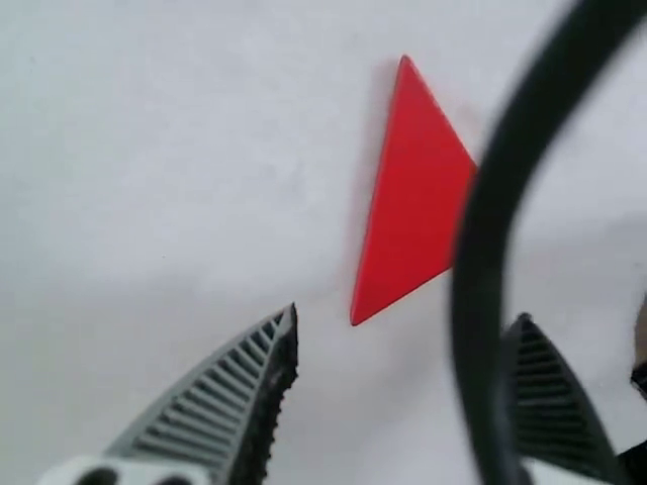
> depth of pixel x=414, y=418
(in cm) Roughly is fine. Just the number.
20
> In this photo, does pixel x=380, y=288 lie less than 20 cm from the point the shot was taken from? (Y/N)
Y
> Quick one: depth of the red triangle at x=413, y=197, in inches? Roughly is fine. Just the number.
6
